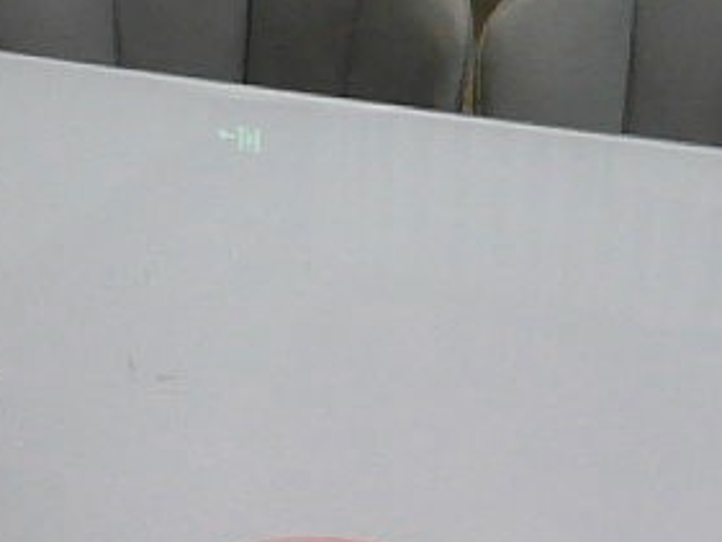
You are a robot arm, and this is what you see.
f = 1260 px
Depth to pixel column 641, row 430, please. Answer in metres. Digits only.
0.565
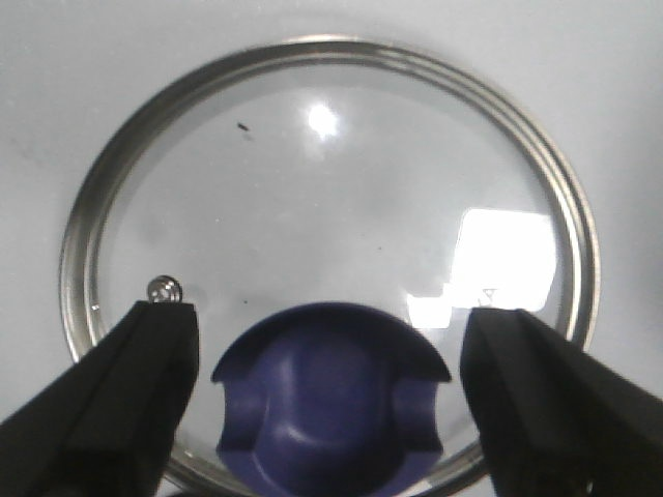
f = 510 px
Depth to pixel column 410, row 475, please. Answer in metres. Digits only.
0.130
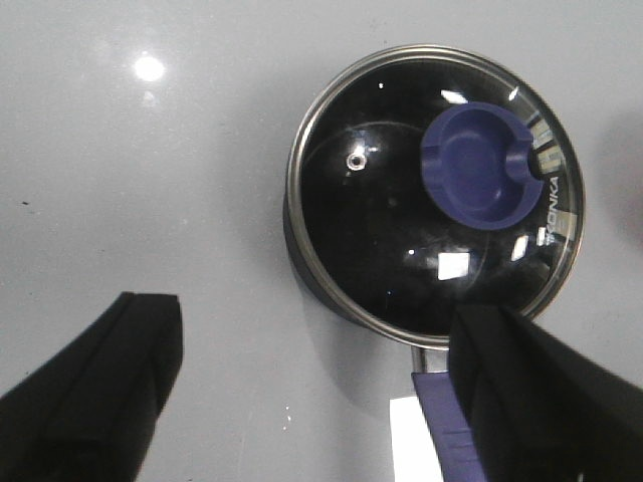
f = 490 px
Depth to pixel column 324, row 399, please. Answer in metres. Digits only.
0.332
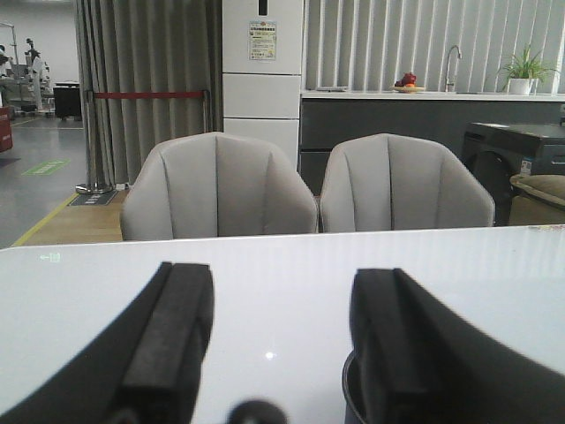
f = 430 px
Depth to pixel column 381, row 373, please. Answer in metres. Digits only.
0.086
